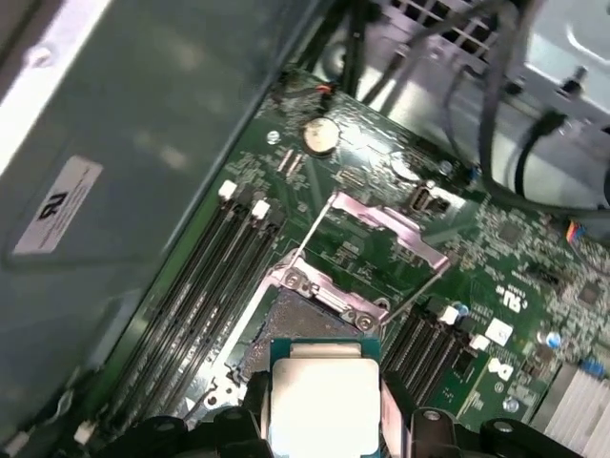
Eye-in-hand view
pixel column 196, row 264 depth value ... 213 millimeters
Euclidean distance pixel column 273, row 185 to the cpu at column 324, row 400 ... 120 millimeters
distance camera to the cpu at column 324, row 400 ... 148 millimeters
lens-to-pixel column 163, row 420 distance ... 104 millimeters
pixel column 277, row 139 z-depth ... 218 millimeters
est. distance pixel column 587, row 235 to pixel column 102, row 282 ... 261 millimeters
